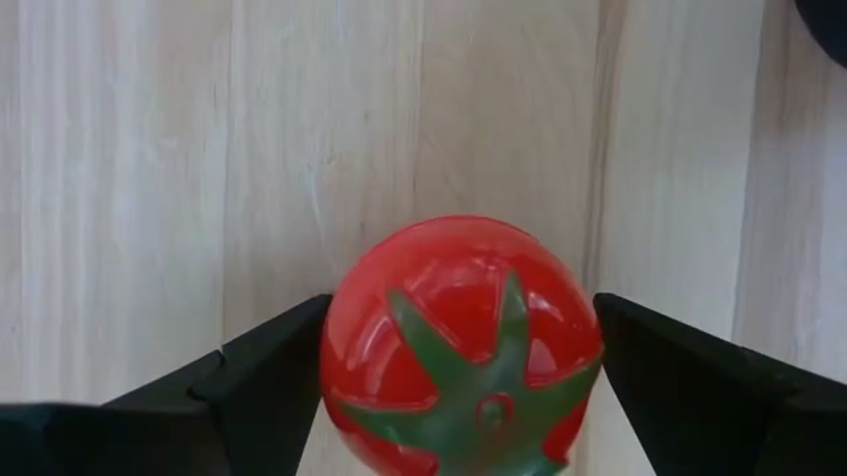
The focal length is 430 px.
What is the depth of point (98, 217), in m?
0.100
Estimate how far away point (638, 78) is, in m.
0.113
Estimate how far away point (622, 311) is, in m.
0.094
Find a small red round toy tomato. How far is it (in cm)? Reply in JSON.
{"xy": [461, 347], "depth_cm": 7.2}
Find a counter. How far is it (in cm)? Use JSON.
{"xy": [160, 158], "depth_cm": 10.1}
